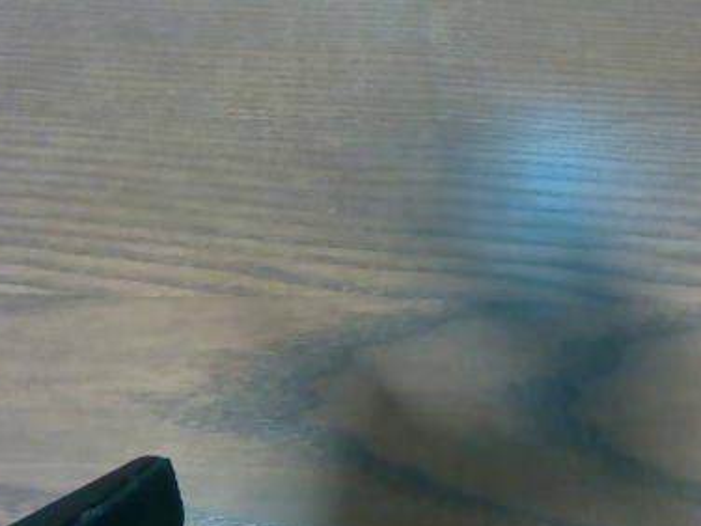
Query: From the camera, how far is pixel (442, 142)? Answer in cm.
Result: 23.7 cm.
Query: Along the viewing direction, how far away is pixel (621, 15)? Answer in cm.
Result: 25.5 cm.
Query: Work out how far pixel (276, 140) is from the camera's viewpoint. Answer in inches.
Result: 9.7 in.
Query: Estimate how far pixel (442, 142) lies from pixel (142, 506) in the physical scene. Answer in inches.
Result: 7.1 in.
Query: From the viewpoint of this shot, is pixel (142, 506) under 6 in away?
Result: Yes.
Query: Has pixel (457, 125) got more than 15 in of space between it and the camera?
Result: No.
